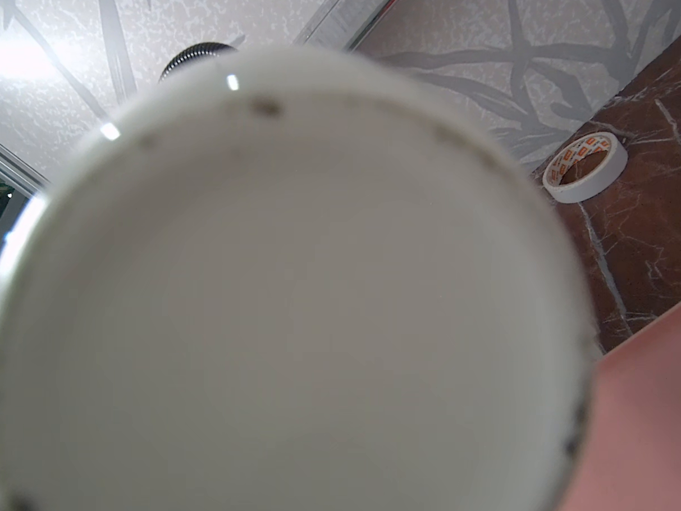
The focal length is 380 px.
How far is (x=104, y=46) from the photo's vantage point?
607 mm

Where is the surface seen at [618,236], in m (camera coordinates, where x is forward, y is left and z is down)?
(0.407, -0.294, -0.019)

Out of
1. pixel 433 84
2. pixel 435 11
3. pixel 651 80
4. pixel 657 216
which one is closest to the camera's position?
pixel 657 216

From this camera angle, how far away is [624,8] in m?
0.579

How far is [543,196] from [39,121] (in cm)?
84.6

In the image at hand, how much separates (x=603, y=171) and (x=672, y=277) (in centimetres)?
16.1

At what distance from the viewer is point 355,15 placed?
50.1 centimetres

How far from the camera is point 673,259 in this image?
34.7 centimetres

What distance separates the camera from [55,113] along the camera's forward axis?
652mm

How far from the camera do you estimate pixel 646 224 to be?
389 millimetres

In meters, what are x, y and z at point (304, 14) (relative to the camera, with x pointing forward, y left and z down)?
(0.586, 0.058, -0.357)

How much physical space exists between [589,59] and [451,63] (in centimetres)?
21.9

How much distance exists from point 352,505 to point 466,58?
0.680 meters

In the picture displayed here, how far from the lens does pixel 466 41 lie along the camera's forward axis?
603 mm

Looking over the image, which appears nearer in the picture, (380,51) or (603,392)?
(603,392)

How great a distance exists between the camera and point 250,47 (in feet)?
1.990

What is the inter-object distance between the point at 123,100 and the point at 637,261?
2.498ft

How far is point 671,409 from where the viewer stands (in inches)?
11.08

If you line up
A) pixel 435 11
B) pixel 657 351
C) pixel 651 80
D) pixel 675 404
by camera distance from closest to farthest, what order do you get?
pixel 675 404 → pixel 657 351 → pixel 651 80 → pixel 435 11

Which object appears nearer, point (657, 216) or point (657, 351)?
point (657, 351)

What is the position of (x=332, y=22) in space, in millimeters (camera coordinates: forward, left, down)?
(508, 11, -298)

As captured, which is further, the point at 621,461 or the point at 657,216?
the point at 657,216

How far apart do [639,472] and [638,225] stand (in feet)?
0.758
